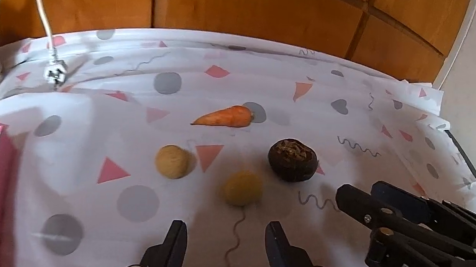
(1) If someone pokes the left side of the tan round fruit at x=170, y=161 from the camera's perspective, does it slide farther or closer with respect to the dark brown fruit at x=294, y=161?
Solution: closer
(2) To find the dark brown fruit at x=294, y=161 in the image after spotting the tan round fruit at x=170, y=161, should I look right or left?
Solution: right
